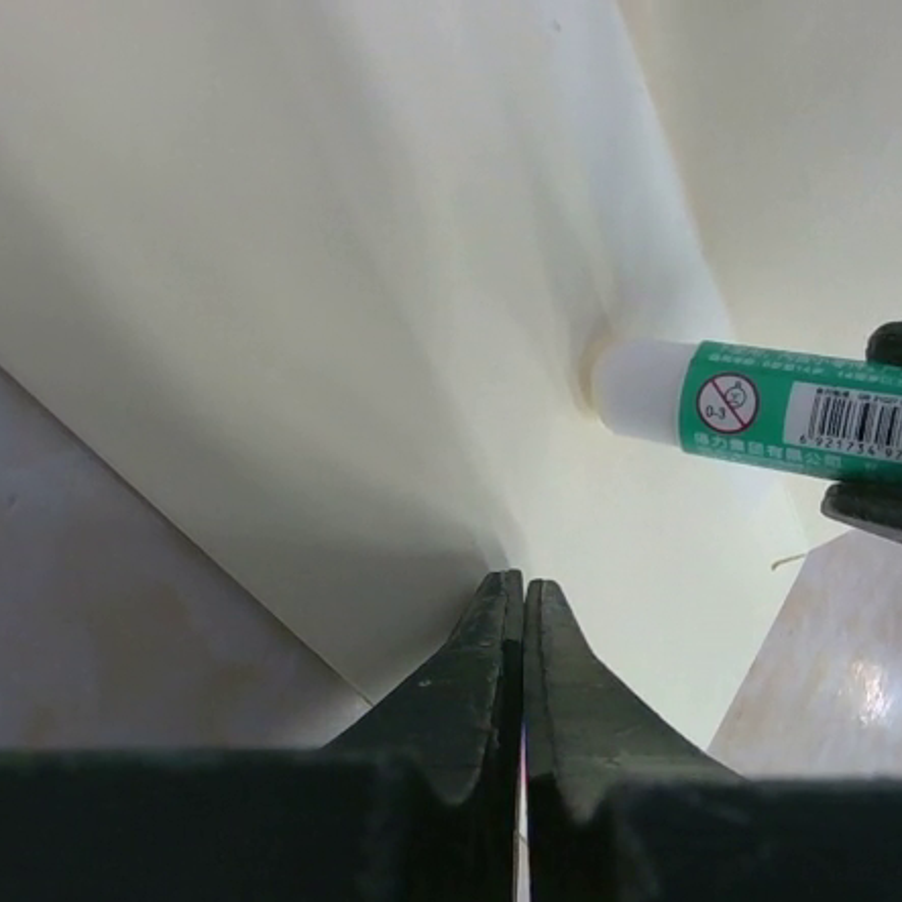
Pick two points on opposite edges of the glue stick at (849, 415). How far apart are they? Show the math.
Real span ≈ 1.8 cm
Opposite edges: (841, 480), (856, 361)
Apparent span = √((856 − 841)² + (480 − 361)²) = 120 px
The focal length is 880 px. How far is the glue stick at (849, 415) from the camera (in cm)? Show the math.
Distance from the camera = focal length × real span / apparent span = 880 × 1.8 / 120 = 13.2 cm
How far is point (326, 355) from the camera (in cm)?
12.0
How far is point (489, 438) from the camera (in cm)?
14.4
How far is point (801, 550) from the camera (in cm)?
24.5
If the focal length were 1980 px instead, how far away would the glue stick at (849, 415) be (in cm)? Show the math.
Distance from the camera = focal length × real span / apparent span = 1980 × 1.8 / 120 = 29.7 cm
